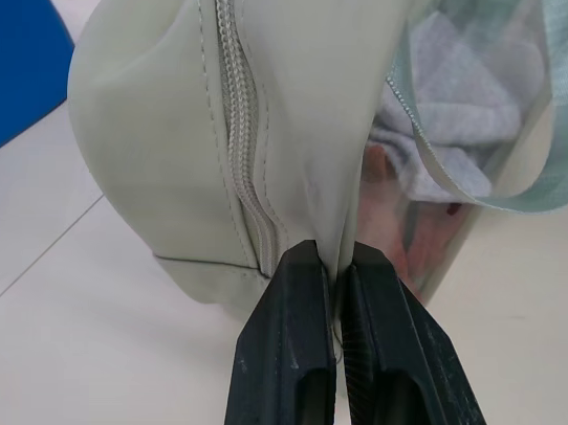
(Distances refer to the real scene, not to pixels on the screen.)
Q: What's the distance between the point at <340, 156> and the point at <249, 352>? Reply in plain English.
A: About 3.8 cm, straight-line.
Q: what is distance of the point at <340, 156> to the camera
Reply in plain English.
A: About 7.7 cm.
Q: ok so the point at <297, 158> and the point at <505, 115>, which one is further away from the camera in this shot
Reply in plain English.
A: It would be the point at <505, 115>.
Q: camera to the point at <216, 184> distance pls
Reply in plain English.
A: Depth: 11.0 cm.
